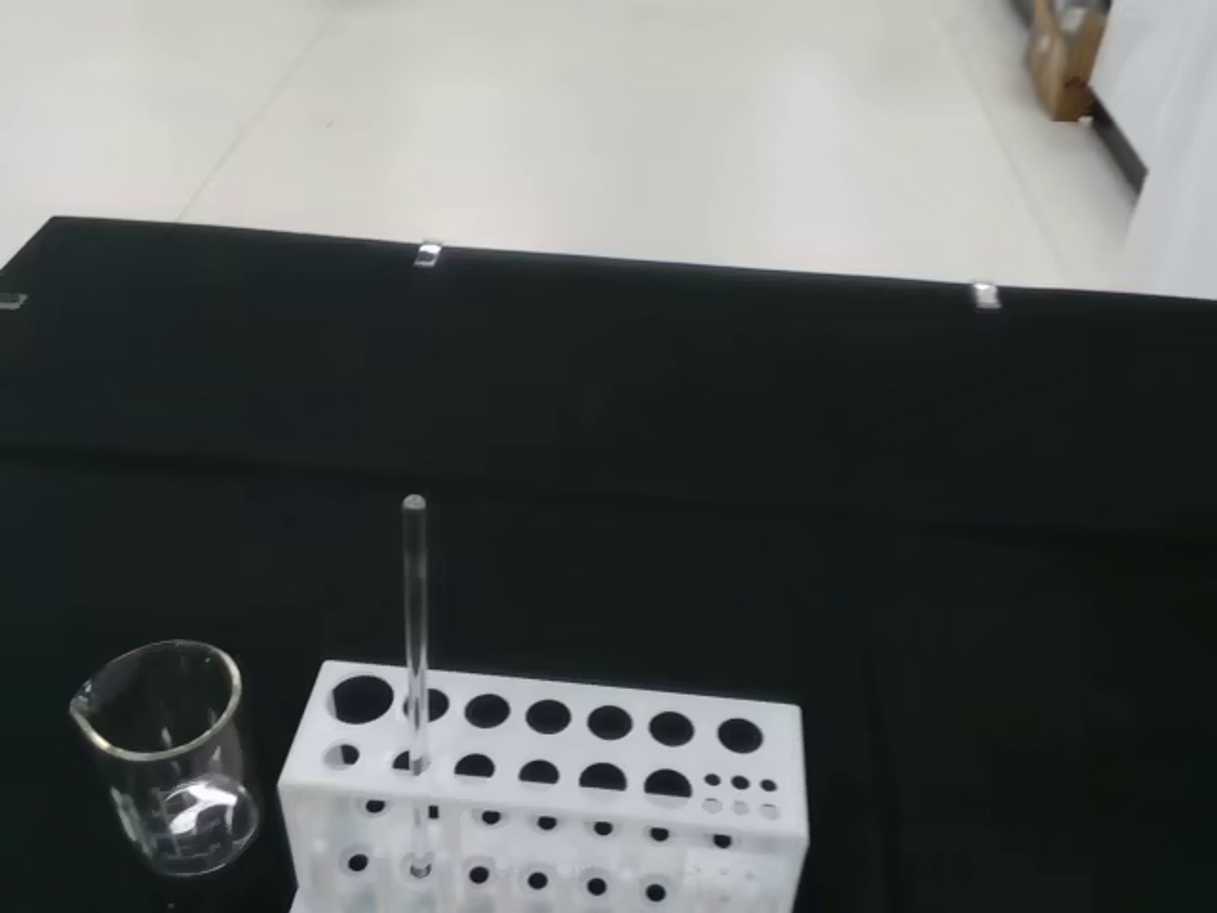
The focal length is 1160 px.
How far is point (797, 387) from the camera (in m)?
0.91
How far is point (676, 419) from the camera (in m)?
0.87
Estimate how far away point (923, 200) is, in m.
2.98
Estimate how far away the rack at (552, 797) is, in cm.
50.2
